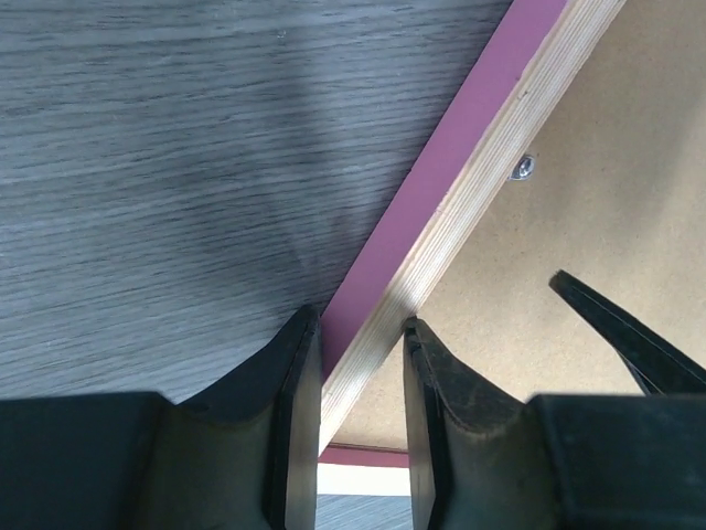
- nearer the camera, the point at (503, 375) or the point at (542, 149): The point at (542, 149)
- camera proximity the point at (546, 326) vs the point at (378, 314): The point at (378, 314)
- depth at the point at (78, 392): 0.13m
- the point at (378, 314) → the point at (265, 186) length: 0.05m
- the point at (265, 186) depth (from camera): 0.13m
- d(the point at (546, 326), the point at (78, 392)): 0.17m
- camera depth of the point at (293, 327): 0.13m
